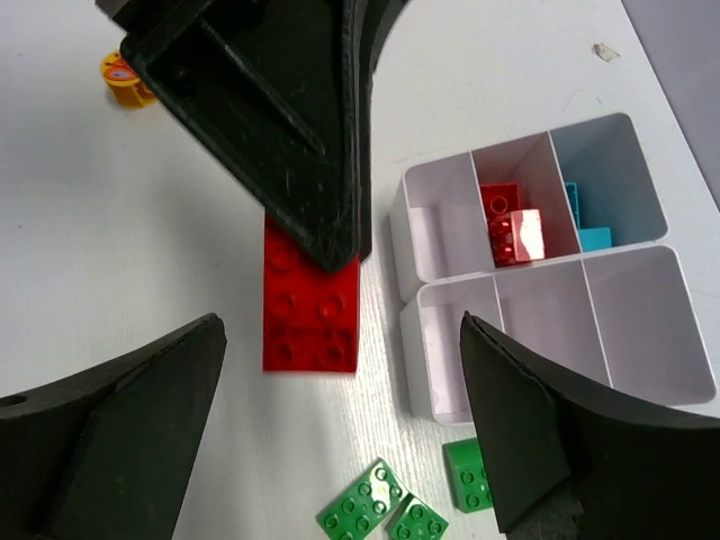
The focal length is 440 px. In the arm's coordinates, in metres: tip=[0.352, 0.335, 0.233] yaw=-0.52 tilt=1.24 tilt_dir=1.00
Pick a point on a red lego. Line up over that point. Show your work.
Red lego: at (311, 304)
Where the gripper would land: (341, 325)
Error right in the picture ≈ -0.011 m
Error up in the picture ≈ 0.005 m
Picture right, in the arm's axes = (cos(yaw), sin(yaw)) = (cos(-0.52), sin(-0.52)) = (0.868, -0.497)
Picture up, in the arm's axes = (-sin(yaw), cos(yaw)) = (0.497, 0.868)
Move = error right × picture right + error up × picture up = -0.011 × (0.868, -0.497) + 0.005 × (0.497, 0.868) = (-0.007, 0.010) m
Target = tip + move = (0.352, 0.335) + (-0.007, 0.010) = (0.345, 0.345) m
Distance to move = √((-0.007)² + 0.010²) = 0.012 m
Lined up before the move (within 0.02 m)? 0.012 < 0.02, so yes
